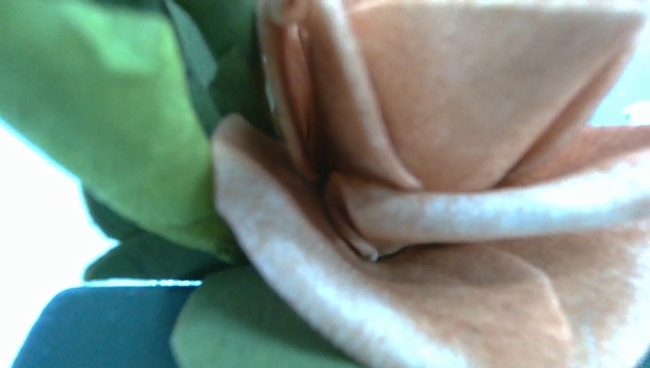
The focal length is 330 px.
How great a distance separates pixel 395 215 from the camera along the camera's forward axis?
0.069 m

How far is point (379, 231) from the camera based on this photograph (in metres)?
0.069

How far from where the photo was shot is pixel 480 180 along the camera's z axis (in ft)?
0.239

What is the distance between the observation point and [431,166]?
7.2 centimetres

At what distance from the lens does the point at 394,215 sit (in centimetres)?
6.9

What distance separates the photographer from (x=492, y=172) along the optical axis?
0.236 feet

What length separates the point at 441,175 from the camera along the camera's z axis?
73 mm

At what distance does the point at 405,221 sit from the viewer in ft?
0.225

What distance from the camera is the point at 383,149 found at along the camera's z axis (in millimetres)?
69
